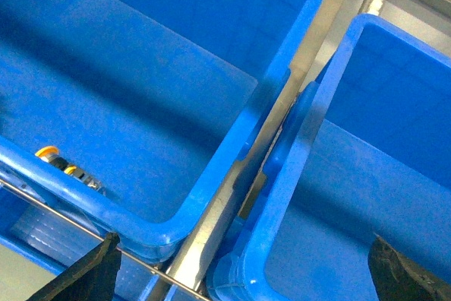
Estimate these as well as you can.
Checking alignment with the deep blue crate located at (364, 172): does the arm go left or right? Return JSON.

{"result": "right"}

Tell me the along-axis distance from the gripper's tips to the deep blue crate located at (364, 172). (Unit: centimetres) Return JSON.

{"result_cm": 32.8}

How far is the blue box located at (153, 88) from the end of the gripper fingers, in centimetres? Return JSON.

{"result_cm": 36.5}

